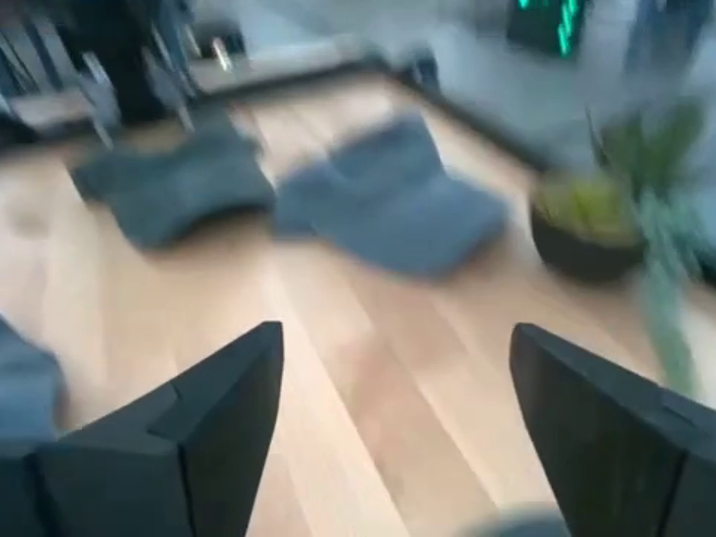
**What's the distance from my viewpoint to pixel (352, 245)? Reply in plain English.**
It's about 418 mm away.

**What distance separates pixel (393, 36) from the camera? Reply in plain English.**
It's 3820 mm away.

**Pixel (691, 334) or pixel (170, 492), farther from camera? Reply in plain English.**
Pixel (691, 334), it's more distant.

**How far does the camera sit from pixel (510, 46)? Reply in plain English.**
I'd estimate 3506 mm.

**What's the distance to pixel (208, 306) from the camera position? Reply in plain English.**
378 mm.

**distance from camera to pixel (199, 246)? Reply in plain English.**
Looks like 439 mm.

